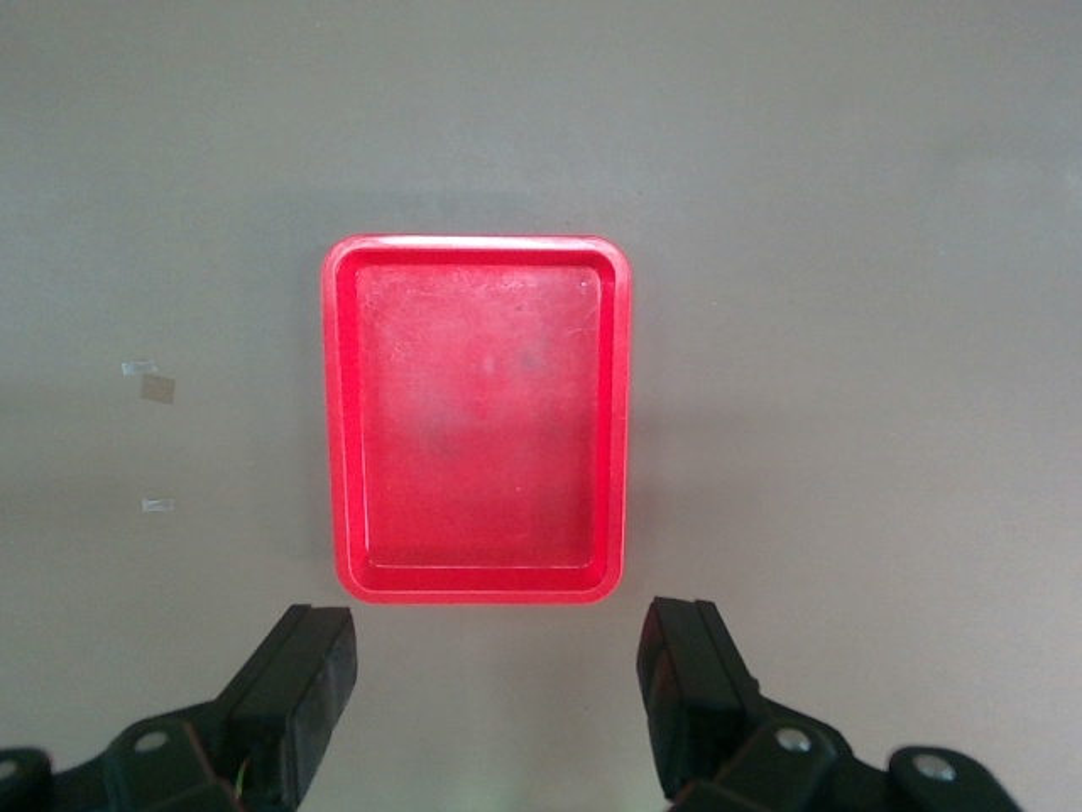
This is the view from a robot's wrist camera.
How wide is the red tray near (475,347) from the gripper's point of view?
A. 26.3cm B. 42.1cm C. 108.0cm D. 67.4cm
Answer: A
